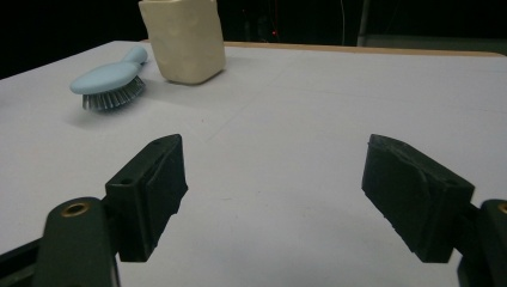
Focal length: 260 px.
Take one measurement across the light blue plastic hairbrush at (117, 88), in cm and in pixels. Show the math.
Actual size ≈ 5.4 cm
Endpoints: (105, 65), (125, 102)
Size in pixels = √((125 - 105)² + (102 - 65)²) = 42 px
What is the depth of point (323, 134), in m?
0.237
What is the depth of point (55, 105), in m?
0.359
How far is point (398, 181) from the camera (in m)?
0.080
